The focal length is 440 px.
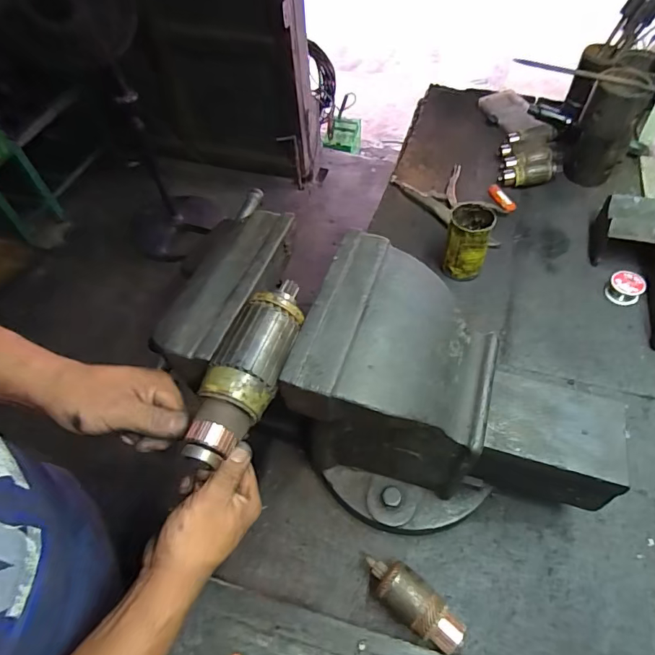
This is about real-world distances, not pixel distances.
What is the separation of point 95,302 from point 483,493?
5.897 ft

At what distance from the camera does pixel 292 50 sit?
1.84m

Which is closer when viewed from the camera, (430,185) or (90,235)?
(430,185)

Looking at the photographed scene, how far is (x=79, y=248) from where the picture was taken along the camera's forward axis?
2.10 m

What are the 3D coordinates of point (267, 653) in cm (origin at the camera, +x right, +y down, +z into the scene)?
(-6.2, 34.1, 44.4)

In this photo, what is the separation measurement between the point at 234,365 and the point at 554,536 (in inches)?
18.24

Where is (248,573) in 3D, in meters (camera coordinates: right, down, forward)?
(-0.094, 0.295, 0.516)

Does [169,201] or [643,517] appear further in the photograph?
[169,201]

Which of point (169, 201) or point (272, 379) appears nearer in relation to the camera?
point (272, 379)

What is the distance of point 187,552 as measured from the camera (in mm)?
368

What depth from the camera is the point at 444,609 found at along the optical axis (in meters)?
0.44

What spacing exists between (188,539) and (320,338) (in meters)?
0.20

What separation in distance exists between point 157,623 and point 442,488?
1.067ft

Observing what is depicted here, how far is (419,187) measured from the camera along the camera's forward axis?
0.98 meters

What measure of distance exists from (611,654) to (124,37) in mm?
1880

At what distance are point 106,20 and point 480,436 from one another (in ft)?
5.40

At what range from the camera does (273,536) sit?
0.54 meters

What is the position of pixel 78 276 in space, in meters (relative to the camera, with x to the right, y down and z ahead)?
(-1.039, -0.203, 1.970)

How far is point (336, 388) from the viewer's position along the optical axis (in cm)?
36.4

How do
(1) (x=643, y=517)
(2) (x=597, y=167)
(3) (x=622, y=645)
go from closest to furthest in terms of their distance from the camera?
(3) (x=622, y=645) → (1) (x=643, y=517) → (2) (x=597, y=167)

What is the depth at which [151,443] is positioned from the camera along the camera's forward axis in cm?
39.3

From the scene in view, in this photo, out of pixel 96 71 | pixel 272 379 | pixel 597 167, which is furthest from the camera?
pixel 96 71

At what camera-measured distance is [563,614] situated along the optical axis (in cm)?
47.1
